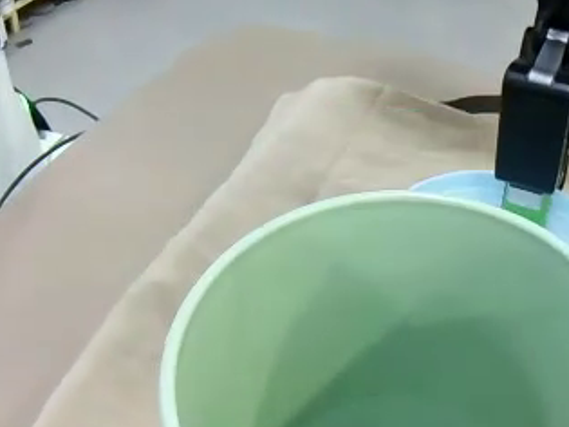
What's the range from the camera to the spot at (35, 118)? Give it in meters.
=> Roughly 0.711 meters.
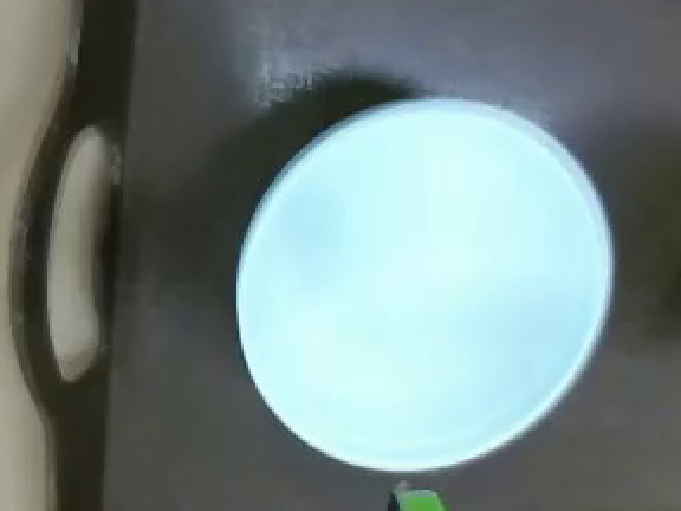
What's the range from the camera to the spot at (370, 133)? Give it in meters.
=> Roughly 0.233 meters.
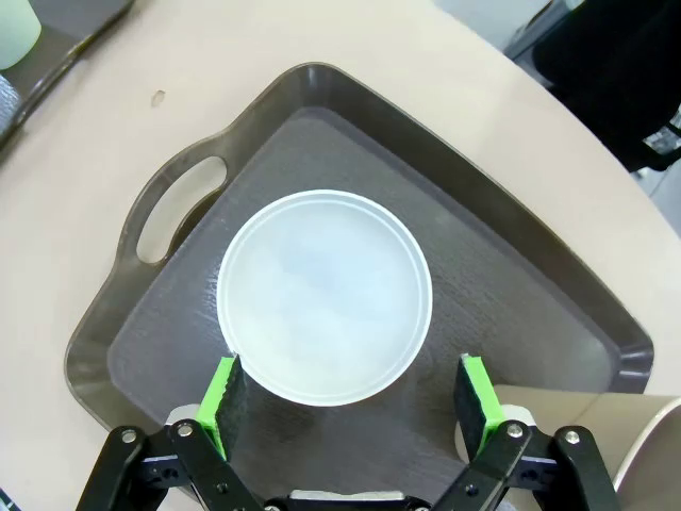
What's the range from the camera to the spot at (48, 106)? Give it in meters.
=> Roughly 0.243 meters.
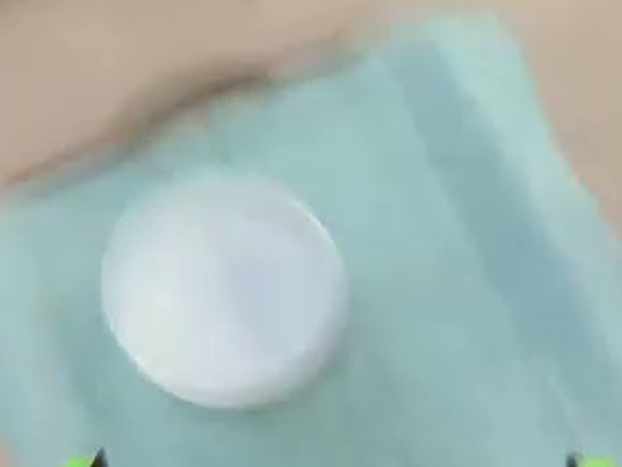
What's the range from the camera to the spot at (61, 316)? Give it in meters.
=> Roughly 0.428 meters.
